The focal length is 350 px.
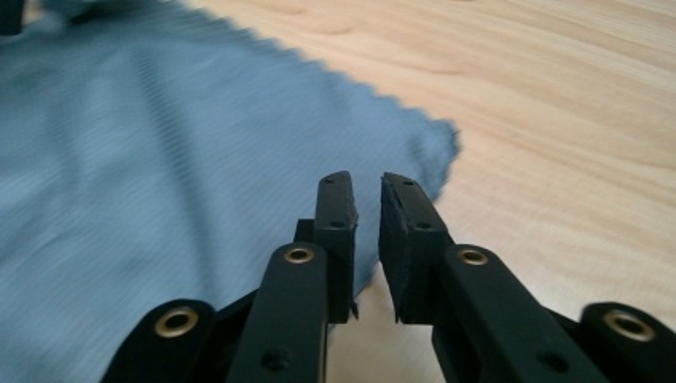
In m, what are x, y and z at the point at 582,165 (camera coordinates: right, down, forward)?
(0.102, -0.011, 0.142)

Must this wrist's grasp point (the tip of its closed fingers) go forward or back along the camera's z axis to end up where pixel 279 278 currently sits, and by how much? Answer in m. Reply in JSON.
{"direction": "back", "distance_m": 0.049}

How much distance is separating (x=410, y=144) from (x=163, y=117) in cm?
11.2

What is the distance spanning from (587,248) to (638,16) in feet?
0.50

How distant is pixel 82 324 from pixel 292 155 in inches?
3.62

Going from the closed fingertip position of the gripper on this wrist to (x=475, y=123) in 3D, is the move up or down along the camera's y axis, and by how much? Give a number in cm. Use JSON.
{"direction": "up", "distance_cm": 3.7}

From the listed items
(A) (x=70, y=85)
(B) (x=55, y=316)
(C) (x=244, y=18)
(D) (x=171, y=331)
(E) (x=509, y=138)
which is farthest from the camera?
(C) (x=244, y=18)

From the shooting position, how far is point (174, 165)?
144 mm

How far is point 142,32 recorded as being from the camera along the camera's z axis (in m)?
0.19

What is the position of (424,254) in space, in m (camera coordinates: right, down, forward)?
(0.019, 0.013, 0.074)

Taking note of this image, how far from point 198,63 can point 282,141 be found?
7.3cm

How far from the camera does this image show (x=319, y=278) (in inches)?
2.51

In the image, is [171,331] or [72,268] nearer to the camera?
[171,331]

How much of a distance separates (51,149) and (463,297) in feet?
0.58

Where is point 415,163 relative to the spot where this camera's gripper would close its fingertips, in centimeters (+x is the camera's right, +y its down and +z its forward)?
(2.1, -1.7, 2.1)

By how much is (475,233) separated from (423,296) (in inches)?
2.45

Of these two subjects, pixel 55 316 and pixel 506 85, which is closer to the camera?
pixel 55 316

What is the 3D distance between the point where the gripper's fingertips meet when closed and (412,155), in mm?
38

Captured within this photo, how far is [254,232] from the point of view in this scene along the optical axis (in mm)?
113

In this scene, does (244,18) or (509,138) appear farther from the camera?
(244,18)

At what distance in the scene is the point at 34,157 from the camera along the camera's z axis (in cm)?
15.1

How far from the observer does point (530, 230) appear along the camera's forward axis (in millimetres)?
129

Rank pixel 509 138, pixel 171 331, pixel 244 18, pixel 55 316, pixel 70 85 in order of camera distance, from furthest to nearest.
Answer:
pixel 244 18, pixel 70 85, pixel 509 138, pixel 55 316, pixel 171 331

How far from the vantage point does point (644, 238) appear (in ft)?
0.41

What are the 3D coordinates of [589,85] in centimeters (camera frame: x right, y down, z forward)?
(12.1, -5.1, 16.5)

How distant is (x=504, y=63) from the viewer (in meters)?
0.17

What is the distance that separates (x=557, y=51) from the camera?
0.18 meters
